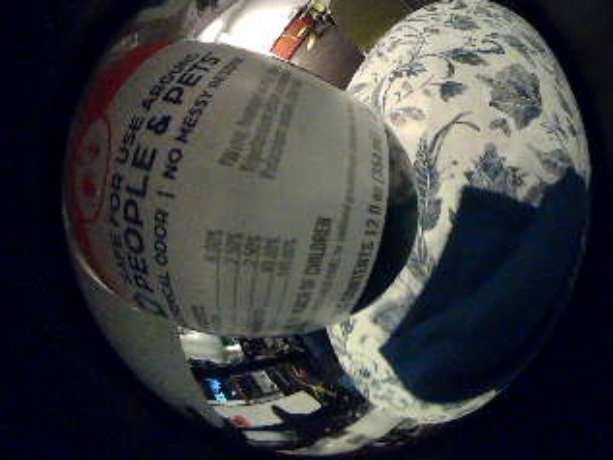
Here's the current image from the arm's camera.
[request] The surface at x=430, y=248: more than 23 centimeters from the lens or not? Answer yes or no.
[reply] no
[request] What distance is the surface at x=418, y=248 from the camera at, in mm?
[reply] 129 millimeters
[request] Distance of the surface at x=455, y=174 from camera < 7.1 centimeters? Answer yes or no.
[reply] no
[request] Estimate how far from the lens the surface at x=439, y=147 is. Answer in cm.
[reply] 9.5 centimeters
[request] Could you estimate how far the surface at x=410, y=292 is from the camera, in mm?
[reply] 135 millimeters
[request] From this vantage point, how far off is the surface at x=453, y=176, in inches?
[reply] 3.6 inches
